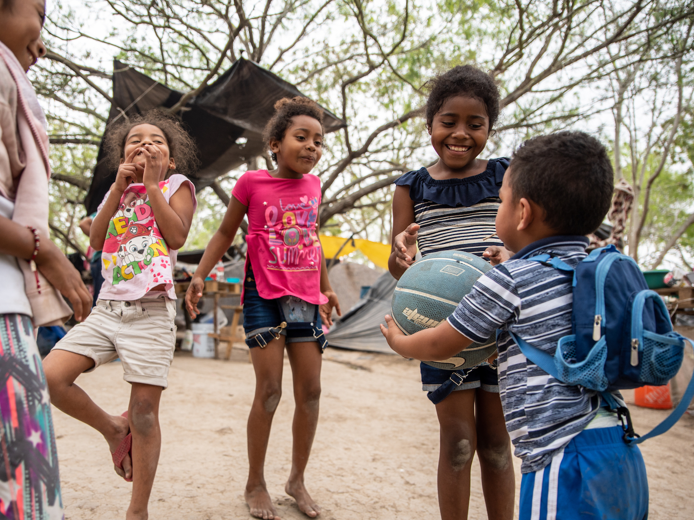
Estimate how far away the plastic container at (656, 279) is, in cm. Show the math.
Endpoints: (642, 272), (668, 272)
Physical size ~ 33.3 cm
Size in pixels = 668 - 642 = 26 px
Focal length ~ 500 px
Distance from the camera = focal length * physical size / size in pixels = 500 * 33.3 / 26 = 640.4 cm
